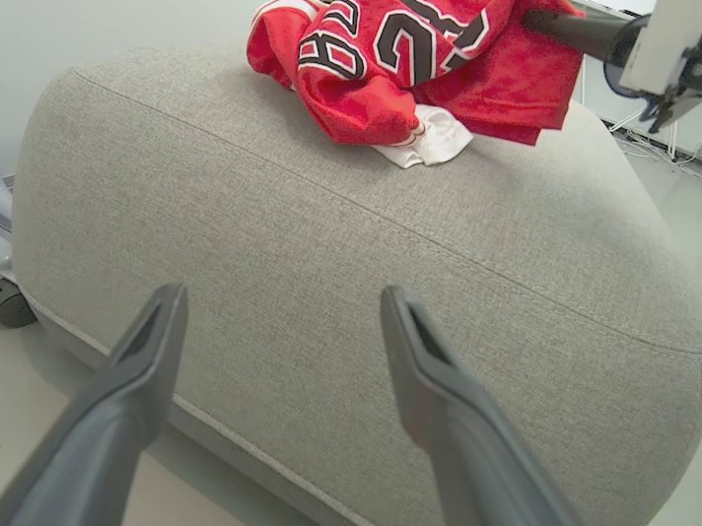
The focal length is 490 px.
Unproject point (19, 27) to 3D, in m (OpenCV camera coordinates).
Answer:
(-0.407, -0.296, 0.538)

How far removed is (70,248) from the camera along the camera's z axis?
357mm

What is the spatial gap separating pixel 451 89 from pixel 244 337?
22.6 cm

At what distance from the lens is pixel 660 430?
0.293m

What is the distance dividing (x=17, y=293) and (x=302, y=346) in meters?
0.380

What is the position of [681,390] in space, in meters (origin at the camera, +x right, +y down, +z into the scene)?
(0.183, 0.071, 0.293)

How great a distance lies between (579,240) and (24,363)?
525mm

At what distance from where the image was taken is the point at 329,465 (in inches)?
13.50

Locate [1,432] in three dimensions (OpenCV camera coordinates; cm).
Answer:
(-32.5, 16.1, 39.9)

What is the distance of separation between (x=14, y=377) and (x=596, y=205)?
550mm

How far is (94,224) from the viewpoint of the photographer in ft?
1.117

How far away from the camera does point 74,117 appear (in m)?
0.338

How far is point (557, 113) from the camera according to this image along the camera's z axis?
35.5 cm

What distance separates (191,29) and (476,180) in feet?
2.457

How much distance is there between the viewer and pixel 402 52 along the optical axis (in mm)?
325

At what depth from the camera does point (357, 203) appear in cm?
30.7

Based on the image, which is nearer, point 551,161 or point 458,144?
point 458,144

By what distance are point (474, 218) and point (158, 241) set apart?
210 millimetres

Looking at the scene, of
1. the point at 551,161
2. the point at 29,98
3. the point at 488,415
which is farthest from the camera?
the point at 29,98

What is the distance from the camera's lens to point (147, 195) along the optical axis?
32.1 centimetres

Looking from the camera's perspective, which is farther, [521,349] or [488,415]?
[521,349]

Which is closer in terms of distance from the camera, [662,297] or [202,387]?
[662,297]

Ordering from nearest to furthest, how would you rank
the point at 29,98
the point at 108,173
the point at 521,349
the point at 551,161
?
the point at 521,349, the point at 108,173, the point at 551,161, the point at 29,98
